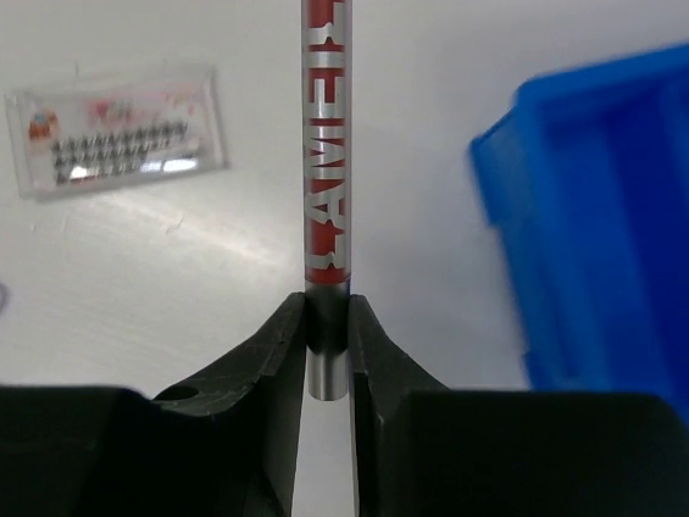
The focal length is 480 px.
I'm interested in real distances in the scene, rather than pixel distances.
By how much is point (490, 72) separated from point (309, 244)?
217 mm

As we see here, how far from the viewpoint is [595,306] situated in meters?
0.292

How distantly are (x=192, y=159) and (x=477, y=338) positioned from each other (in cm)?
20.2

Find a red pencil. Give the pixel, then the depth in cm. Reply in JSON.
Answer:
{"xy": [324, 174], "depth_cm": 13.4}

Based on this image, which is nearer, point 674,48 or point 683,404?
point 674,48

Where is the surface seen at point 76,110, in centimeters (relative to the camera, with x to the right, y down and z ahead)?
(-16.0, -8.8, 28.0)

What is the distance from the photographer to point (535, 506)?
30 mm

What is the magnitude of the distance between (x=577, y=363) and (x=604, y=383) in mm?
14

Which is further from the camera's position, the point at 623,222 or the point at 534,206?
the point at 623,222

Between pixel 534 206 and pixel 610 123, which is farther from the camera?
pixel 610 123

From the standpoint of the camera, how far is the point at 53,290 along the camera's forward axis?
0.910 ft

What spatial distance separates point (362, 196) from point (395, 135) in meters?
0.043

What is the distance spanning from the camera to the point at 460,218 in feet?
0.957

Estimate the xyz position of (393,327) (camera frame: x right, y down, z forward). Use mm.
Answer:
(29, 41, 288)

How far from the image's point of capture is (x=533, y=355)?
278mm

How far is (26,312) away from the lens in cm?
27.6

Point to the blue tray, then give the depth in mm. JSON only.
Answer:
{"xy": [627, 199], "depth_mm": 288}

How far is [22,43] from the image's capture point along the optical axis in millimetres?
280

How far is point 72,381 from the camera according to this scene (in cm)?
27.7
